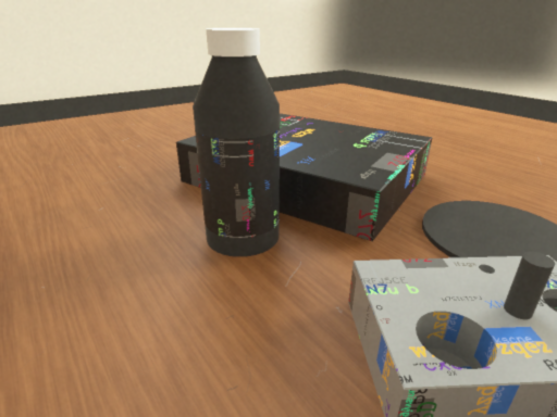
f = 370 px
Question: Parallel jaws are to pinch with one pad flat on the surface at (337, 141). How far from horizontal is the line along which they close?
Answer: 90°

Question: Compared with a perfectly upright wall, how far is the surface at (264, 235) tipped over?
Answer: 1°

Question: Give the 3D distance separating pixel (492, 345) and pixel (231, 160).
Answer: 6.2 inches

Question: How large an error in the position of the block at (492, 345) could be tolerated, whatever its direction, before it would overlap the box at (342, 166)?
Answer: 2.4 inches

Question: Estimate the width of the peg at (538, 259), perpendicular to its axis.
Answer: 0.4 inches

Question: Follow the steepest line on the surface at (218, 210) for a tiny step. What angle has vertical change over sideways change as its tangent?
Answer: 90°

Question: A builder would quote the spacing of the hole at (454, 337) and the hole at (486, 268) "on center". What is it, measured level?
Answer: 2.3 inches

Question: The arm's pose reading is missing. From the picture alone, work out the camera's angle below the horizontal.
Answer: 28°

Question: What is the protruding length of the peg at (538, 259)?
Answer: 1.1 inches

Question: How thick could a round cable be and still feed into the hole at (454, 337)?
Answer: 1.2 inches

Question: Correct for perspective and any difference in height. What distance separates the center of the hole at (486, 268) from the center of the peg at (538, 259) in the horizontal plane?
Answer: 1.2 inches

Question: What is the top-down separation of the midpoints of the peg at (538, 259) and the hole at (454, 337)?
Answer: 1.5 inches

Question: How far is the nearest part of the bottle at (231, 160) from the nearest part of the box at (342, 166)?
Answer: 0.7 inches

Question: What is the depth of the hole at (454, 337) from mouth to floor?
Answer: 0.9 inches

